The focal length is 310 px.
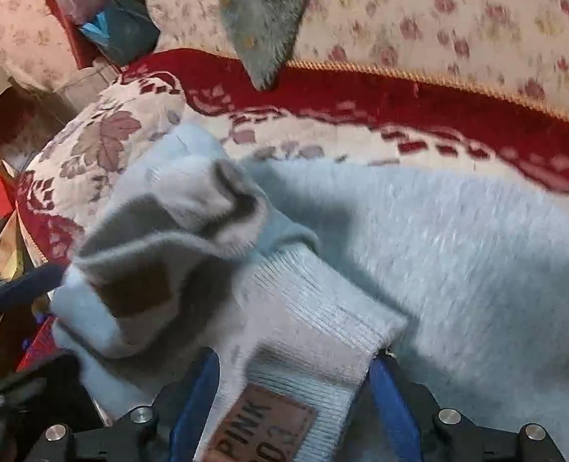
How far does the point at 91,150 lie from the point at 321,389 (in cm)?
56.4

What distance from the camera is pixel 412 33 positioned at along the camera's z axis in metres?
0.297

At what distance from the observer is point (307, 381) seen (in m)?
0.111

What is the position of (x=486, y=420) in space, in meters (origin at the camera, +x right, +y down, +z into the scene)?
(0.074, 0.066, 0.080)

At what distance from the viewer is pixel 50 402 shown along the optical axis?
0.086m

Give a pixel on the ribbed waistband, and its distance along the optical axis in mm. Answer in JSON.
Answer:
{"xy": [324, 329], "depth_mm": 115}

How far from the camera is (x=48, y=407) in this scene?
3.34 inches

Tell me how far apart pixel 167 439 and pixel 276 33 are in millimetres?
493

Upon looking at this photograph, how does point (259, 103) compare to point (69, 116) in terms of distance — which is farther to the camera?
point (69, 116)

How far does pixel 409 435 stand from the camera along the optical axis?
0.063 m

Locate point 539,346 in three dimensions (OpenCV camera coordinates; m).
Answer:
(0.096, 0.040, 0.082)

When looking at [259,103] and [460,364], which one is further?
[259,103]

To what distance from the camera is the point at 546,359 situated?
0.256ft

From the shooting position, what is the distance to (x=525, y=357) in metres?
0.083

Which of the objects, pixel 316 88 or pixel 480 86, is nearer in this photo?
pixel 480 86

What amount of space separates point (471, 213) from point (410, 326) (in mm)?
62

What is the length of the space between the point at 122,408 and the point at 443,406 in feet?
0.520

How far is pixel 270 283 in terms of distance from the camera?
13.3cm
